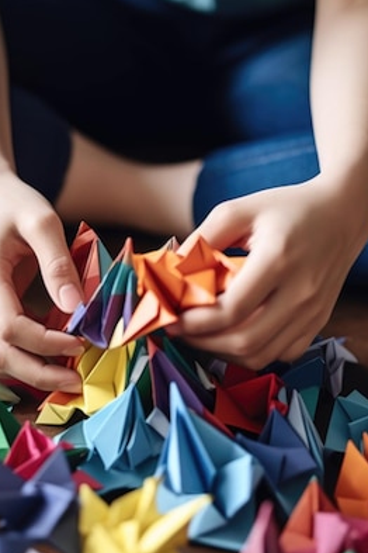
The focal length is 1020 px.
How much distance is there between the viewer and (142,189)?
114 cm

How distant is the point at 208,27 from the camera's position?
1.22 meters

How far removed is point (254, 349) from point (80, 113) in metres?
0.64

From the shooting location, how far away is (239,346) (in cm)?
73

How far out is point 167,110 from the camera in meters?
1.32

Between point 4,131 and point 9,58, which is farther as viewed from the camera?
point 9,58

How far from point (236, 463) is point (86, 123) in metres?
0.73

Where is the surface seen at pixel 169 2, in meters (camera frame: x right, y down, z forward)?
(-0.02, -0.33, 1.23)

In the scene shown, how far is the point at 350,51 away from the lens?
0.96 m

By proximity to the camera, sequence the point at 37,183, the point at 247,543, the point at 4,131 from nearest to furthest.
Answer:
the point at 247,543 < the point at 4,131 < the point at 37,183

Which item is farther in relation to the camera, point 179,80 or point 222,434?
point 179,80

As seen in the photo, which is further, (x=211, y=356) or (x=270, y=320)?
(x=211, y=356)

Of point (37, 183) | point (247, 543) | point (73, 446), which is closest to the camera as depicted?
point (247, 543)

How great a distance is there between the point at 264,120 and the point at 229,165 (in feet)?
0.38

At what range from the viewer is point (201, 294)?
2.33 feet

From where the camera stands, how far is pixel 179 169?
3.74 ft

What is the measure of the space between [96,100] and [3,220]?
53 centimetres

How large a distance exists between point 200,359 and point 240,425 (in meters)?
0.13

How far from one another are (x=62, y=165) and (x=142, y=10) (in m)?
0.25

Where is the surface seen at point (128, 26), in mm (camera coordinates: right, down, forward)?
(-69, -309, 1256)

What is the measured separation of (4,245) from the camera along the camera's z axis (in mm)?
793

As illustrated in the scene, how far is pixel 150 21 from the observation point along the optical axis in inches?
49.7

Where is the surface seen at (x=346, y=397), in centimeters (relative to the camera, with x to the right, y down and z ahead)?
(13, 10, 85)
